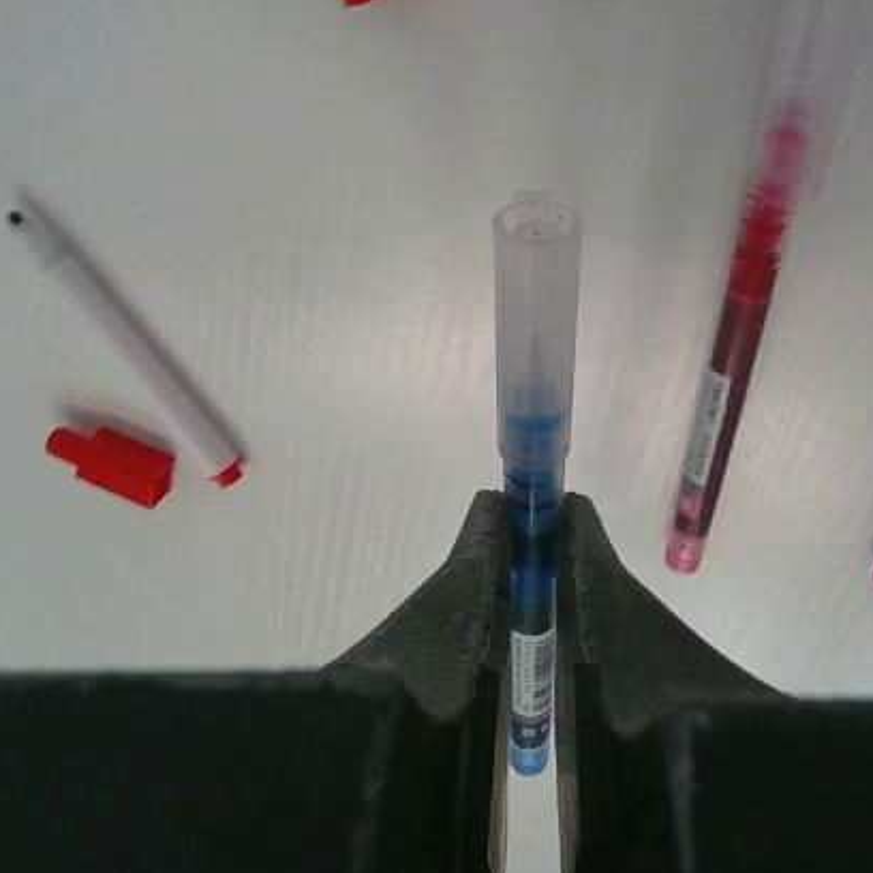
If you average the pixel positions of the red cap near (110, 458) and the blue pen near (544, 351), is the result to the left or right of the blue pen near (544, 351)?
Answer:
Left.
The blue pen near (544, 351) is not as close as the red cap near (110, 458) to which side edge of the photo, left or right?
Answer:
Left.
